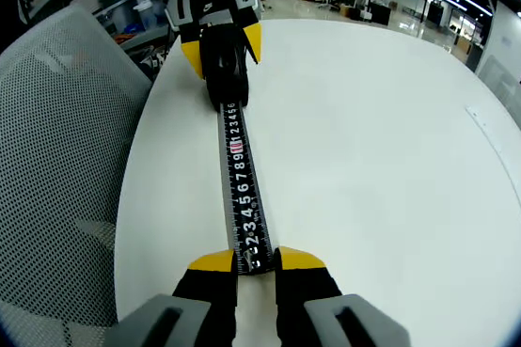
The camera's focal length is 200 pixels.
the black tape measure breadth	2.2 cm.
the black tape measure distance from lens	11.3 cm.
